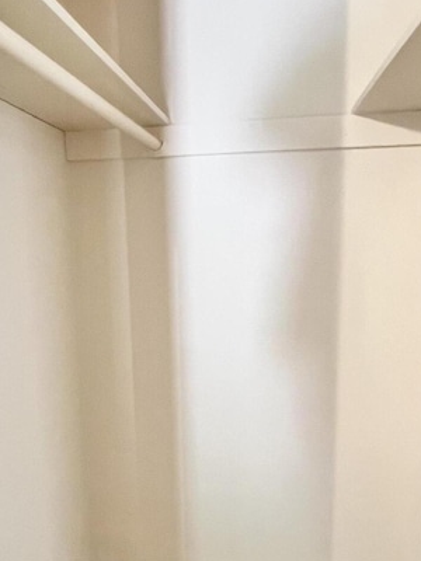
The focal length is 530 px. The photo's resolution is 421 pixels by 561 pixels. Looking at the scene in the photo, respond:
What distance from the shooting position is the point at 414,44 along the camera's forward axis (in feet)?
3.90

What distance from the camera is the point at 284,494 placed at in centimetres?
186

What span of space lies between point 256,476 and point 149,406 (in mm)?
471

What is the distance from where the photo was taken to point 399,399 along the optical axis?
69.3 inches

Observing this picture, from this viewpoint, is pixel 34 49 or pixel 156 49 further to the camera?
pixel 156 49

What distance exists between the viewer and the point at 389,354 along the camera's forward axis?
1759mm

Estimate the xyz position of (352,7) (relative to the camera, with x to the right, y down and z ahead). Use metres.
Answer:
(0.44, -0.83, 1.72)

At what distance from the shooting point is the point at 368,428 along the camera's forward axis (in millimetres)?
1785

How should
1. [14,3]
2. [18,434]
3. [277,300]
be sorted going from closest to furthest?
[14,3], [18,434], [277,300]

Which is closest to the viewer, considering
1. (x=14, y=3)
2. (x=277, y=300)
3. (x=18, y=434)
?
(x=14, y=3)

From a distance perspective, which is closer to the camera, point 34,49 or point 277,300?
point 34,49

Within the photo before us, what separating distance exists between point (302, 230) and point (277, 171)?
21 cm

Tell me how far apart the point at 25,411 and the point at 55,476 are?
319 millimetres

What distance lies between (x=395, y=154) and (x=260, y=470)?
117cm

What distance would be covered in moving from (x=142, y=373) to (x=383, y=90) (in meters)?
1.20

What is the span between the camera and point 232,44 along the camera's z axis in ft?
5.90

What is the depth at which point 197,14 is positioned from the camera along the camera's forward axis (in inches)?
71.2

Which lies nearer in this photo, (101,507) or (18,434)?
(18,434)

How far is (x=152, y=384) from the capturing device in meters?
1.91

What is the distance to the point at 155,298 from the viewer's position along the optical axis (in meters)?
1.89

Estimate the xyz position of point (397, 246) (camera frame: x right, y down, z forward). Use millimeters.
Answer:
(611, -102, 1730)

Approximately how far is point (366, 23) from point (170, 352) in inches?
48.8

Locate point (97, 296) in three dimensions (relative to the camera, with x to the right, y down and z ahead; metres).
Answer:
(-0.41, 0.07, 1.93)
